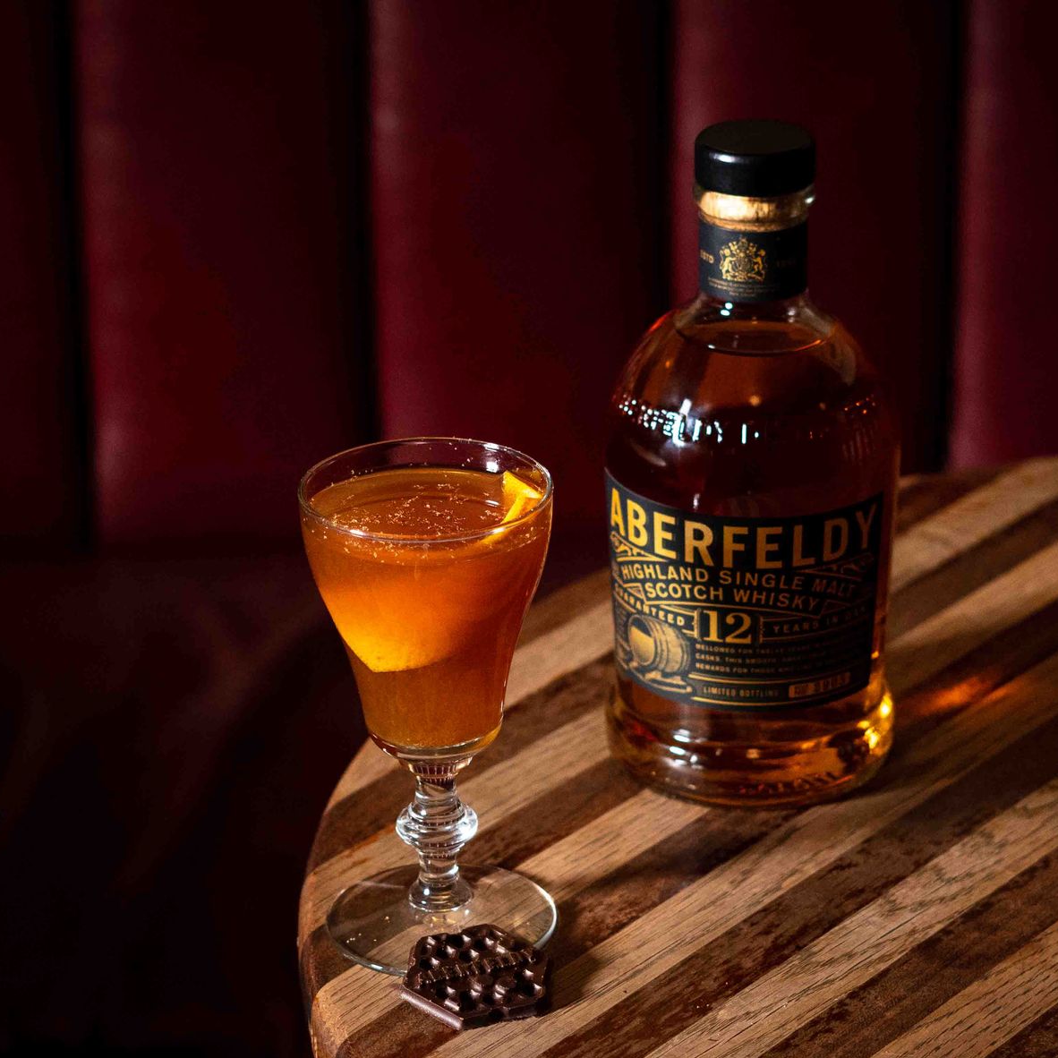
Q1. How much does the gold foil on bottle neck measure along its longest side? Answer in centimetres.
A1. 3.6 centimeters

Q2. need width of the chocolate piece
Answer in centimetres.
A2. 4.6 centimeters

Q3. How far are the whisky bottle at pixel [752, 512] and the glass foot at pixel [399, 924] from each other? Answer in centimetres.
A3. 19.0 centimeters

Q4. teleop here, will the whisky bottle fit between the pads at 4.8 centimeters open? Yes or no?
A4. No

